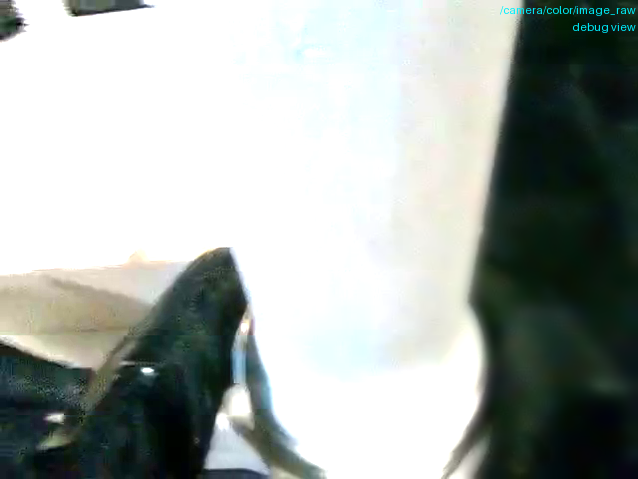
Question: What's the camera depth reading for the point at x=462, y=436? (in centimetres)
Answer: Estimated at 8.0 cm.

